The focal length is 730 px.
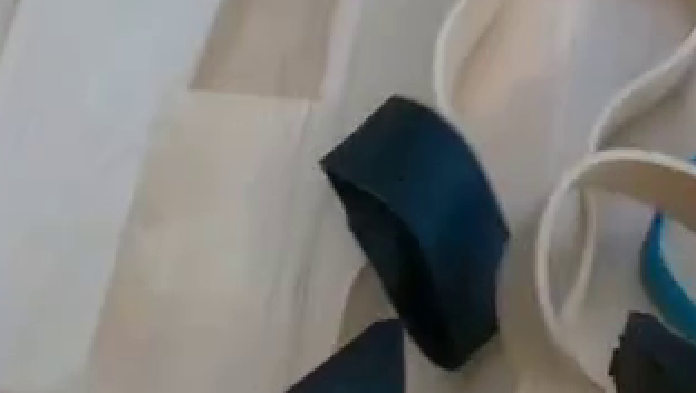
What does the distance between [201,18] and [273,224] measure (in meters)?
0.055

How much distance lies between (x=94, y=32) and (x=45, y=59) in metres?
0.013

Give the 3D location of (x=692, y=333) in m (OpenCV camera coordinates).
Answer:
(0.058, 0.023, 0.115)

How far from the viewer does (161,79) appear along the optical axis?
0.172 m

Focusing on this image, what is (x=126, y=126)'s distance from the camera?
17.1 centimetres

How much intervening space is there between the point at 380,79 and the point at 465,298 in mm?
57

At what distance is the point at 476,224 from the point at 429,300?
15 millimetres

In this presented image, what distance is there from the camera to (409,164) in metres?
0.129

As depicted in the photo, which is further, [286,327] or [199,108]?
[199,108]

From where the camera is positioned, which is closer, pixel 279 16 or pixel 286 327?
pixel 286 327

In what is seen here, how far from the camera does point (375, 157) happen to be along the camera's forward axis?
13.4 centimetres

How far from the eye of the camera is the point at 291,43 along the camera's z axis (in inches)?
6.55

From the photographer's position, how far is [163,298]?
0.505 feet

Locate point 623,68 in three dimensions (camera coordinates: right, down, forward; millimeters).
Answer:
(56, -26, 142)

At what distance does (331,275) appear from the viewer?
0.145m

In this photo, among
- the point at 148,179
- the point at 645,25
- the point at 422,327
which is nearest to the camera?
the point at 422,327

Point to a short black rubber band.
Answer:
[420,257]

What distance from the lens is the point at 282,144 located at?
158 millimetres
